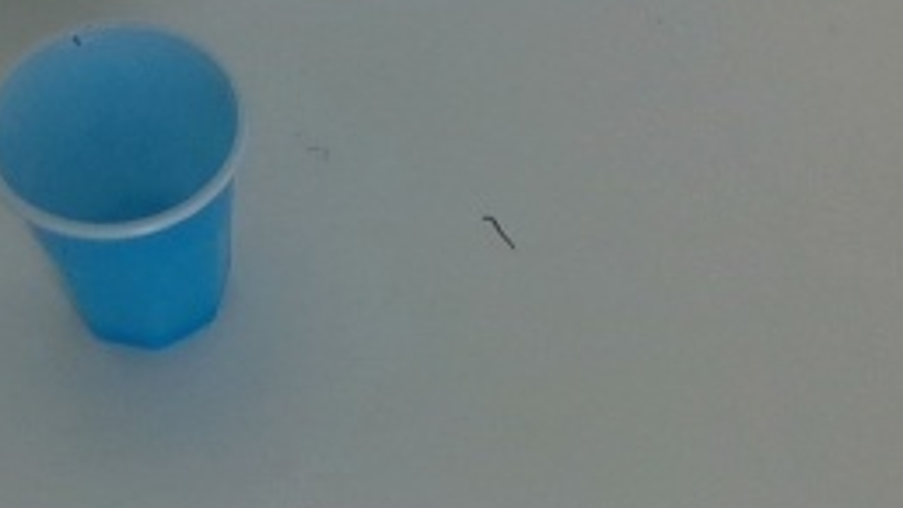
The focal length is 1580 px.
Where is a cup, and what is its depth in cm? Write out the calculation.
Pixel: (113, 117)
Opposite edges: (93, 330), (119, 26)
Span in the image = sqrt((119 - 93)**2 + (330 - 26)**2) = 305 px
True span ~ 8.6 cm
Depth = focal length * true span / span in the image = 1580 * 8.6 / 305 = 44.6 cm
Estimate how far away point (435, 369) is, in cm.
46.8
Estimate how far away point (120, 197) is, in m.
0.476
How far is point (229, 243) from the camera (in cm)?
45.4
